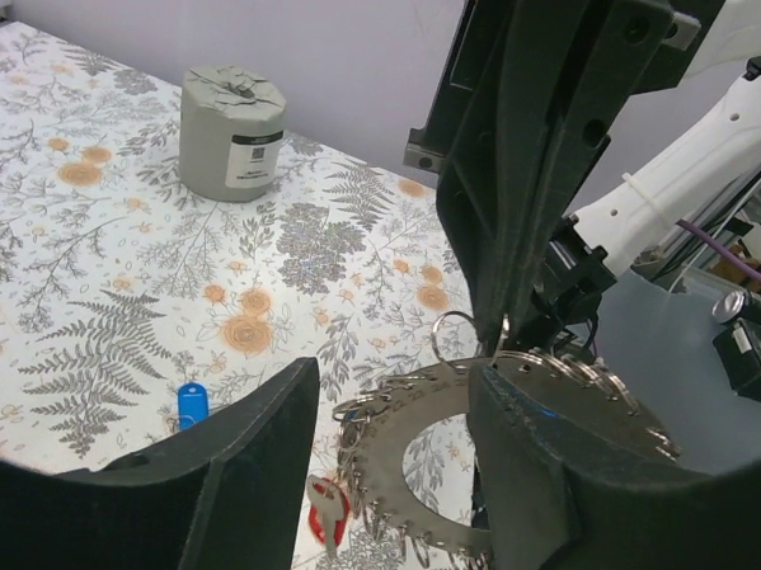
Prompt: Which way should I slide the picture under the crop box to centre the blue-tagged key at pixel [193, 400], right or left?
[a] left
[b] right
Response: b

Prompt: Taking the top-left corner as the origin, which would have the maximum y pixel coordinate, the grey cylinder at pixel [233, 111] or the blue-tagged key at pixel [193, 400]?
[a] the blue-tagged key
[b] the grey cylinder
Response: a

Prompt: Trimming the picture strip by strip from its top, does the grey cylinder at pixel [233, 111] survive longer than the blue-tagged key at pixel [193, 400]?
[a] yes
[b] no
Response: b

